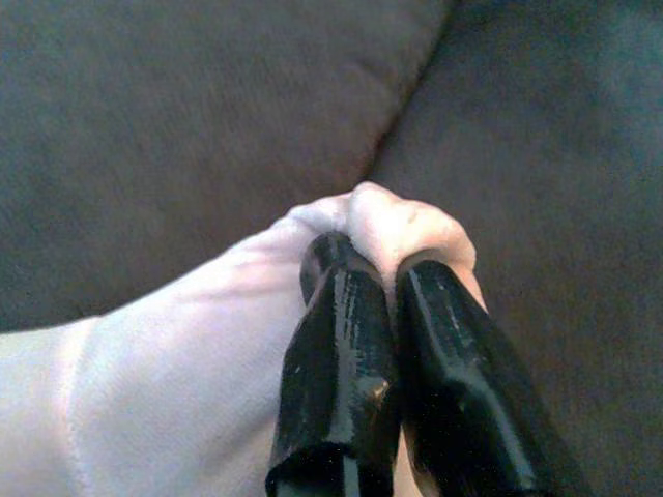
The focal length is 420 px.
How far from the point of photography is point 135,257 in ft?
0.594

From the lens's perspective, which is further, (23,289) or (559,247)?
(559,247)

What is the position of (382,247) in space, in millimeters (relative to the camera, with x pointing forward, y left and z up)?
(81, -10, 0)

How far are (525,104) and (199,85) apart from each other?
0.238m

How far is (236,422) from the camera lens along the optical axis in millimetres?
90

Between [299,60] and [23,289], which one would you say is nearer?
[23,289]

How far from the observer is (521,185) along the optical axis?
0.272 m

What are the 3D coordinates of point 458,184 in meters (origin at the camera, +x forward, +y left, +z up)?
(0.283, -0.088, 0.042)

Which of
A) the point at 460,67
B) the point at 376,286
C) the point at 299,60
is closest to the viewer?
the point at 376,286

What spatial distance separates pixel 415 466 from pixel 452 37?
1.354 feet

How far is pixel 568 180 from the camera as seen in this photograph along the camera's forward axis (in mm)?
267

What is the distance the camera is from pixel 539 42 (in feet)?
1.183

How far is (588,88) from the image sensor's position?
31.3 cm

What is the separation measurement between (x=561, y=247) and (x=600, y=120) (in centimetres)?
11.4

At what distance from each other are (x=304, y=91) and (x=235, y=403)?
232 mm

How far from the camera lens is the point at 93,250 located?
0.174 metres

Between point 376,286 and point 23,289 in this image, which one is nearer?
point 376,286

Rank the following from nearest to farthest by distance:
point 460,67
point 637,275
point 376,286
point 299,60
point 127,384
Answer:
point 376,286
point 127,384
point 637,275
point 299,60
point 460,67

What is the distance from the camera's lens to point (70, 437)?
9.9cm

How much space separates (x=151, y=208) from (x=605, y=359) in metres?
0.244

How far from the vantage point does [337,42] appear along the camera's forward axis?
0.323 meters

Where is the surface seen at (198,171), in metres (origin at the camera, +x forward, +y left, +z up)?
(0.209, 0.066, 0.038)

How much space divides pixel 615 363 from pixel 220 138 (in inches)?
9.56
